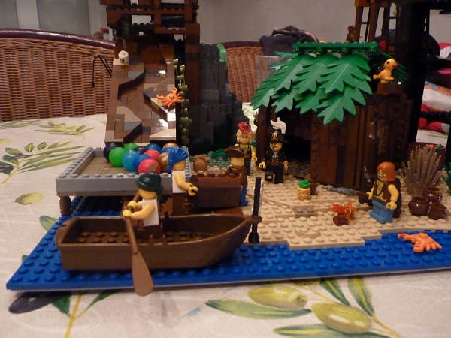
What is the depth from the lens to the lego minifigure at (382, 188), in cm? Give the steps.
Edges: (382, 162), (385, 223)
Actual size across the line of sight: about 4.3 cm
Size in the image = sqrt((385 - 382)^2 + (223 - 162)^2) = 61 px
Focal length: about 350 px
Distance = focal length * actual size / size in the image = 350 * 4.3 / 61 = 24.7 cm
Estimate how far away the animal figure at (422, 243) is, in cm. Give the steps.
Edges: (397, 235), (441, 247)
Actual size across the line of sight: about 2.8 cm
Size in the image = sqrt((441 - 397)^2 + (247 - 235)^2) = 46 px
Distance = focal length * actual size / size in the image = 350 * 2.8 / 46 = 21.3 cm
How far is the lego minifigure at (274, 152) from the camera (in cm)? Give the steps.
Edges: (284, 122), (268, 181)
Actual size across the line of sight: about 5.3 cm
Size in the image = sqrt((284 - 268)^2 + (181 - 122)^2) = 61 px
Distance = focal length * actual size / size in the image = 350 * 5.3 / 61 = 30.4 cm
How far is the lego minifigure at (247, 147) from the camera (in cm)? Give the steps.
Edges: (243, 121), (247, 175)
Actual size across the line of sight: about 5.0 cm
Size in the image = sqrt((247 - 243)^2 + (175 - 121)^2) = 54 px
Distance = focal length * actual size / size in the image = 350 * 5.0 / 54 = 32.4 cm
